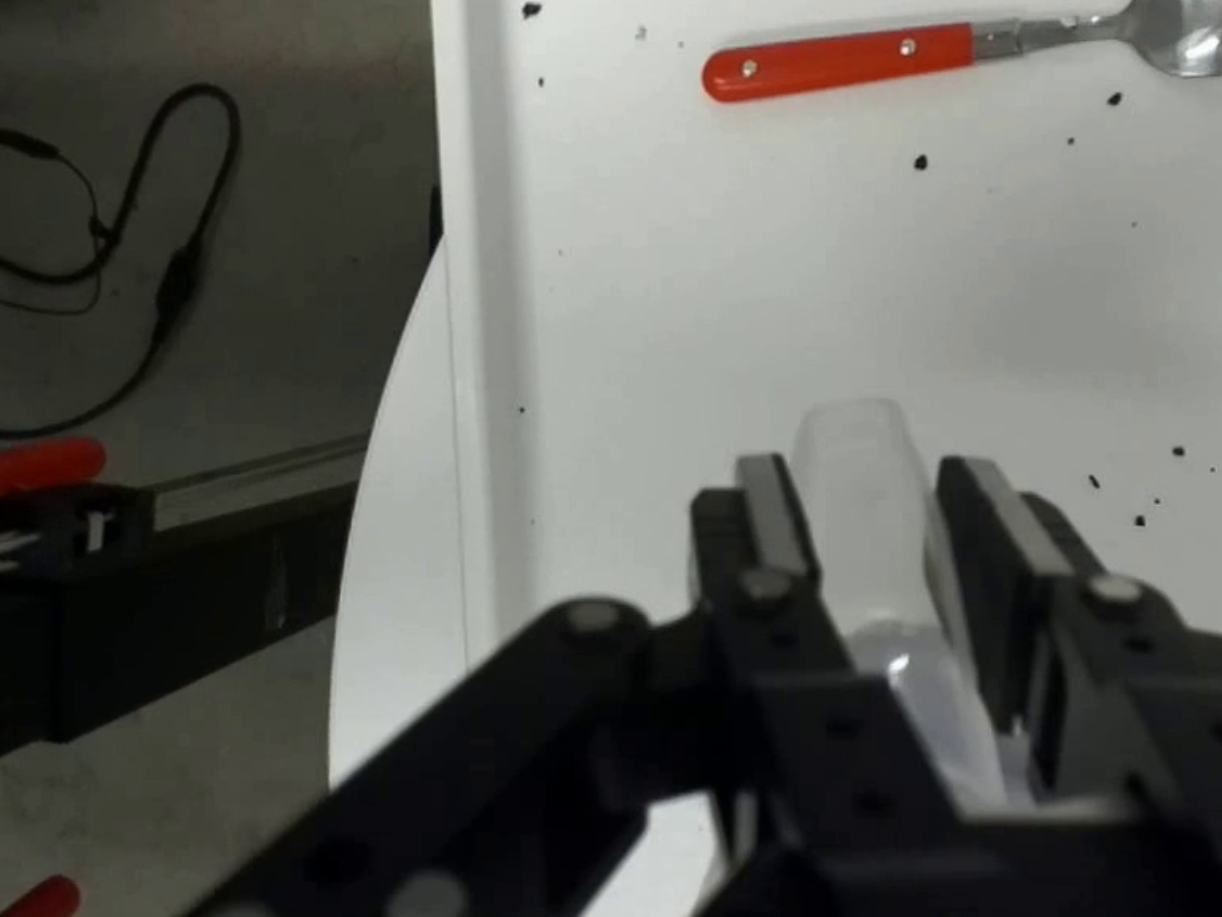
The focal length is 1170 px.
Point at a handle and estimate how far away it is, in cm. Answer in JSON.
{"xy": [799, 66], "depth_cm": 38.1}
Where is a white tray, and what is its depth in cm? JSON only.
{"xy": [1103, 296], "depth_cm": 37.5}
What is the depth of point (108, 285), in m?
1.390
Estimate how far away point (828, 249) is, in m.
0.393
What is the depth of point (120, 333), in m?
1.391
